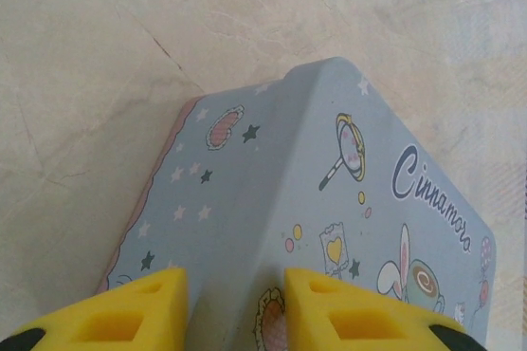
<question>vertical offset, wrist-cam image, gripper line to the tin located at (313, 205)
I need it in cm.</question>
<answer>The TCP, moving up or down in the tool frame to center on the tin located at (313, 205), needs to go 1.6 cm up.</answer>
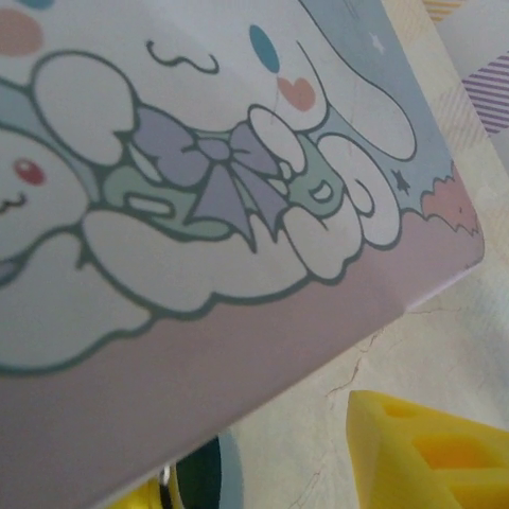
<question>vertical offset, wrist-cam image, gripper line to the padlock located at (203, 477)
I need it in cm.</question>
<answer>The TCP, moving up or down in the tool frame to center on the padlock located at (203, 477), needs to go 1.8 cm down.</answer>
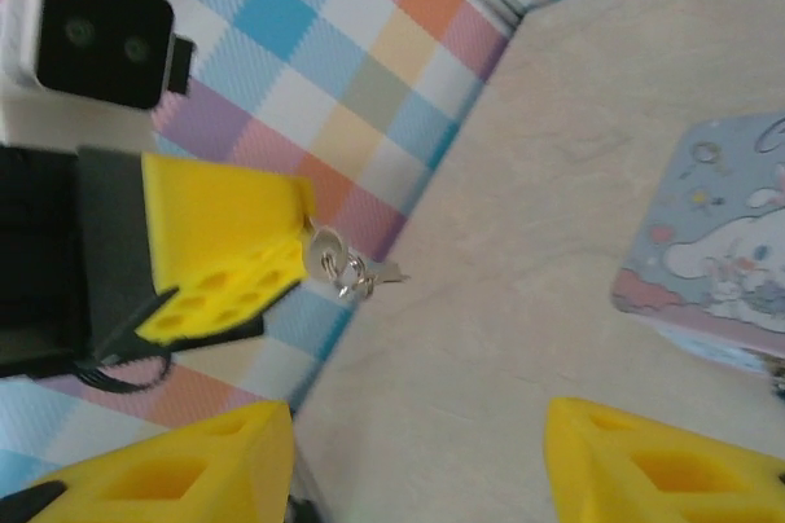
<question>vertical offset, wrist-cam image, gripper line to the small silvery key located at (347, 266)
I need it in cm.</question>
<answer>The TCP, moving up or down in the tool frame to center on the small silvery key located at (347, 266), needs to go 0.9 cm up.</answer>
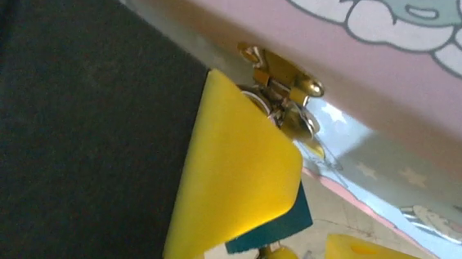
<question>vertical offset, wrist-cam image, gripper line to the cartoon-printed tin box located at (384, 32)
I need it in cm.</question>
<answer>The TCP, moving up or down in the tool frame to center on the cartoon-printed tin box located at (384, 32), needs to go 6.1 cm up.</answer>
